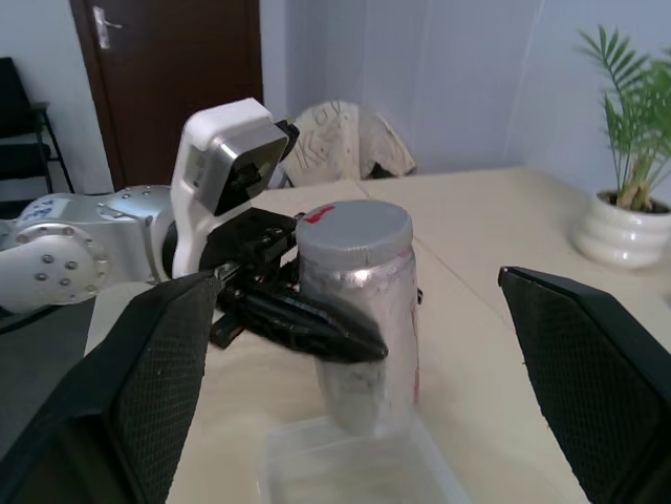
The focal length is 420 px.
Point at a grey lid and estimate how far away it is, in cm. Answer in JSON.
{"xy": [346, 235], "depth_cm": 17.0}
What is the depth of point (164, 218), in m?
0.215
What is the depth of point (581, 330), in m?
0.072
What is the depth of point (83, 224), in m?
0.207
